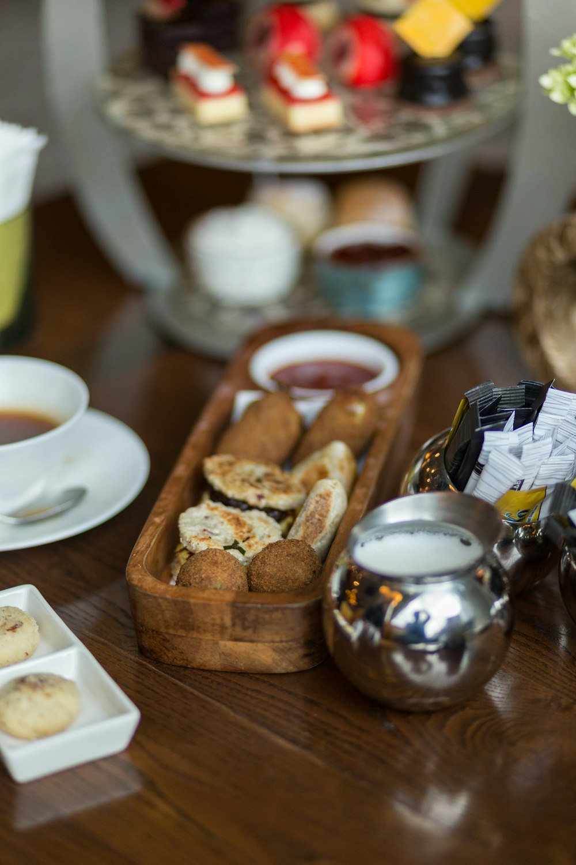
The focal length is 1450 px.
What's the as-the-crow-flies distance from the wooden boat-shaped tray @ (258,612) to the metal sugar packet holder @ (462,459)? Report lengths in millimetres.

about 116 millimetres

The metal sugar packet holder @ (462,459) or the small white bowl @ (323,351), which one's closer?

the metal sugar packet holder

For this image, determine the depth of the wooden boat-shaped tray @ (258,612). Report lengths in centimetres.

about 61.8 centimetres

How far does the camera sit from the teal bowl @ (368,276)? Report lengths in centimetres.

about 97.2 centimetres

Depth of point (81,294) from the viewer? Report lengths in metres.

about 1.077 metres

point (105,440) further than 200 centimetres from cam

nope

